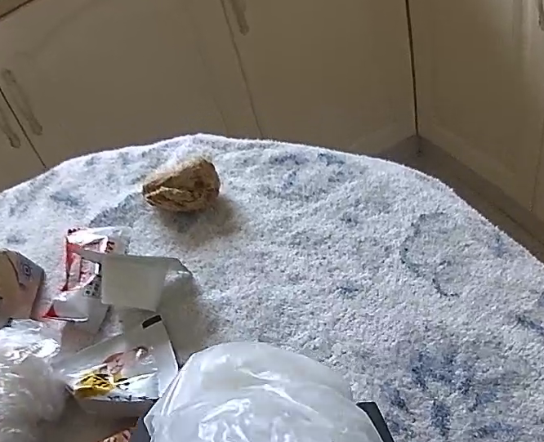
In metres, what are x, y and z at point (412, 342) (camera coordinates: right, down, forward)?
(0.055, 0.047, 0.189)

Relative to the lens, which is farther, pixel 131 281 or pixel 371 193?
pixel 371 193

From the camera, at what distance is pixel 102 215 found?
0.958ft

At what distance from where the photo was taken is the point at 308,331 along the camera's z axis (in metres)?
0.20

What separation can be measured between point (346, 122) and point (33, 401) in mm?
1063

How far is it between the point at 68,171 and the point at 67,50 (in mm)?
545

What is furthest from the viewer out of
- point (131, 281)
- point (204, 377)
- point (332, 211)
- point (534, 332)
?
point (332, 211)

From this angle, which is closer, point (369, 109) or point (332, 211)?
point (332, 211)

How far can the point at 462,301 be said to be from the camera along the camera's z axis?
197 millimetres

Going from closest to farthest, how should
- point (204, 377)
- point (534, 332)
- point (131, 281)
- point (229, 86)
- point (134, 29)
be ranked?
point (204, 377) < point (534, 332) < point (131, 281) < point (134, 29) < point (229, 86)

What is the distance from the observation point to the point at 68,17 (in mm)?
749

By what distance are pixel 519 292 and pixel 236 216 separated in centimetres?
14.5

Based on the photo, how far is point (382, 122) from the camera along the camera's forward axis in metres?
1.22

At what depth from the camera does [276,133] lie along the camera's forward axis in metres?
1.08

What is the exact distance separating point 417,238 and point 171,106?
0.79 meters

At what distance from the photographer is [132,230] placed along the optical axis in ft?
0.91

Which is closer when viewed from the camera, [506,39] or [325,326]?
[325,326]

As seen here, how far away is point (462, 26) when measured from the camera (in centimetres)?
94.4

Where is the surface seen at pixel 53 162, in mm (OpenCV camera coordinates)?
(-403, -116, 874)

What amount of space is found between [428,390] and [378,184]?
0.386 feet

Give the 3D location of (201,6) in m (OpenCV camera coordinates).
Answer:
(-0.124, -0.393, 0.852)

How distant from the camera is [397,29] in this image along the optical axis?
1080 millimetres
